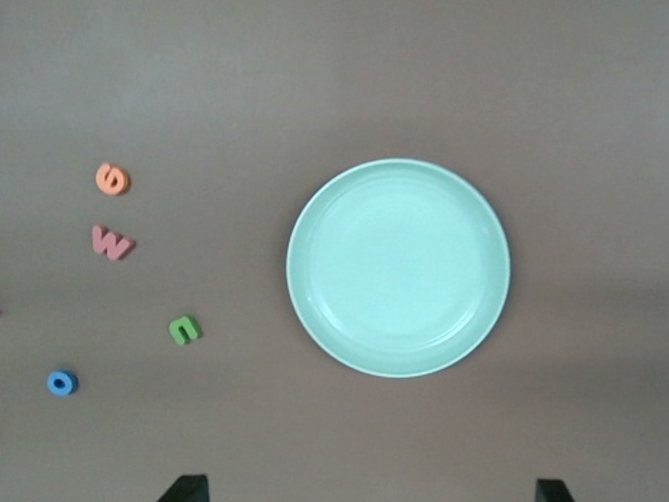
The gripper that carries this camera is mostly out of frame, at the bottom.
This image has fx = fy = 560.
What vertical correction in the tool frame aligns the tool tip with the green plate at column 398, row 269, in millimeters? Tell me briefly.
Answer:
You'd move 37 mm up.
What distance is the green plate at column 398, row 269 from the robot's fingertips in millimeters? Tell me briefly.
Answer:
It measures 358 mm.
